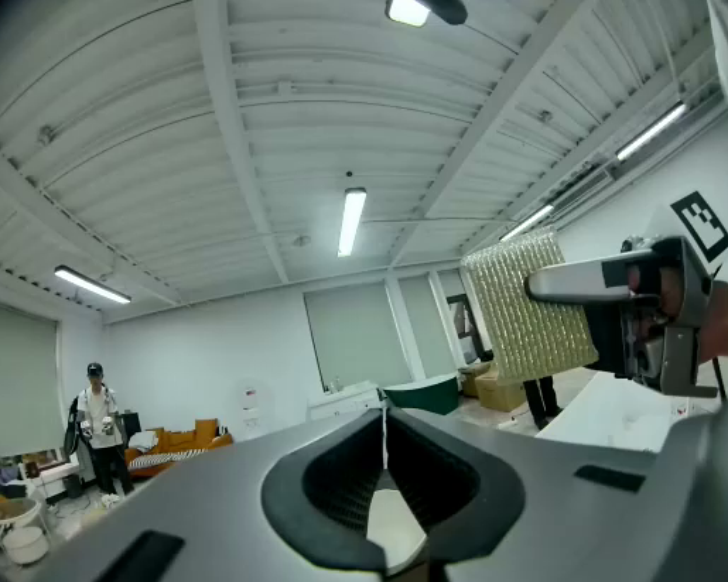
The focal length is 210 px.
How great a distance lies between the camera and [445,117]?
1476 mm

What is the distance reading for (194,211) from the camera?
175.7 centimetres

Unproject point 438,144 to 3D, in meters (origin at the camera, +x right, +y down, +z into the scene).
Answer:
(0.686, -1.414, 1.759)

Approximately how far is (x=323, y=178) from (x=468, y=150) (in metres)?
1.41

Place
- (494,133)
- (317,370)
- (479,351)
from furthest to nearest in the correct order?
(479,351)
(317,370)
(494,133)

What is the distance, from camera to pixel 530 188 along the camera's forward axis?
2.55 meters

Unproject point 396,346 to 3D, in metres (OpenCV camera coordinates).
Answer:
(0.599, 1.041, 3.842)

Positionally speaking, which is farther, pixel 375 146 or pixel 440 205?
pixel 440 205

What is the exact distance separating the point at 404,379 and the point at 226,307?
3.42 metres

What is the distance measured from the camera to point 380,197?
2.37 metres

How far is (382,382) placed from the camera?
3.58 metres

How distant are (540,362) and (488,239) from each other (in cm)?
417.2

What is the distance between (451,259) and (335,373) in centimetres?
327.3

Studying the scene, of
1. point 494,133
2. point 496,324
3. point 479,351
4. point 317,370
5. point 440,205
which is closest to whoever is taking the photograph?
point 496,324

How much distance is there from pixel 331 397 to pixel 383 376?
3.792 ft

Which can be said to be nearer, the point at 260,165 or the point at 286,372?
the point at 260,165

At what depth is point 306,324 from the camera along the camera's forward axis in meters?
3.61

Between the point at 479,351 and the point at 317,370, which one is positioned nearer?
the point at 317,370

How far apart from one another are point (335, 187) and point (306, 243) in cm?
66.5

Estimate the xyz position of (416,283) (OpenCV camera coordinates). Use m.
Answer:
(1.084, -0.170, 4.347)

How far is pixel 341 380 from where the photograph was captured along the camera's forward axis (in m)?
3.45

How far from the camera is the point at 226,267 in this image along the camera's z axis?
288.7cm

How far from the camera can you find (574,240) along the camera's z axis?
9.631 feet
